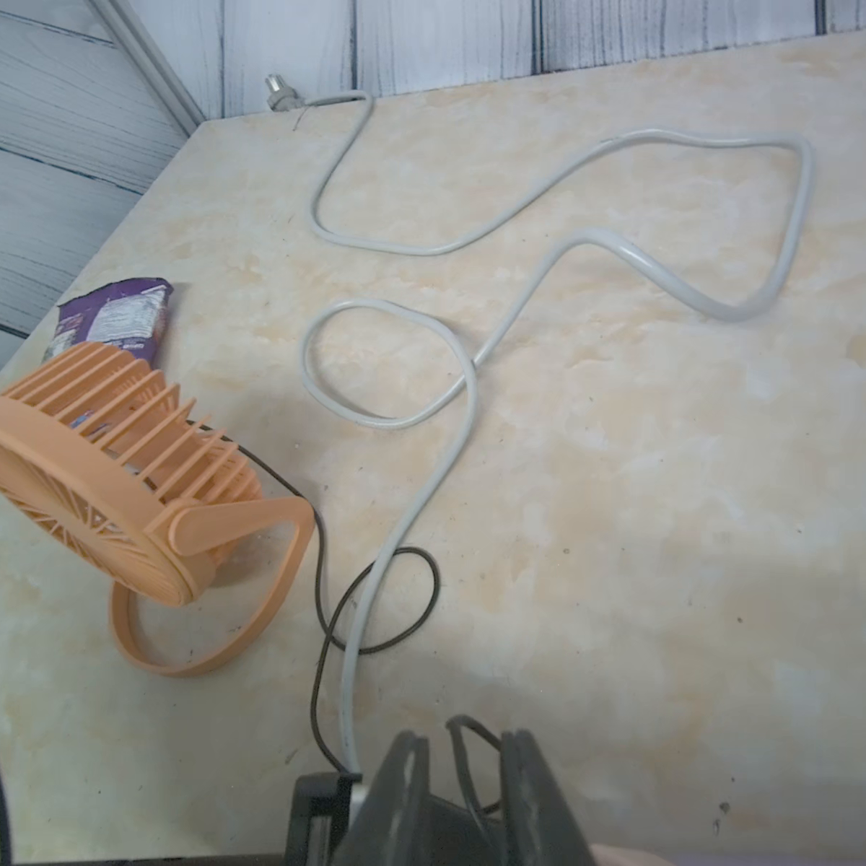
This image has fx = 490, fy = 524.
**Question:** The gripper needs to line up with the orange desk fan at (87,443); what side-to-side move does that take?
A) 15cm left B) 15cm right
**Answer:** A

**Question:** How much more must the gripper move forward for its fingers to be level with the orange desk fan?
A) 20cm B) 11cm
**Answer:** B

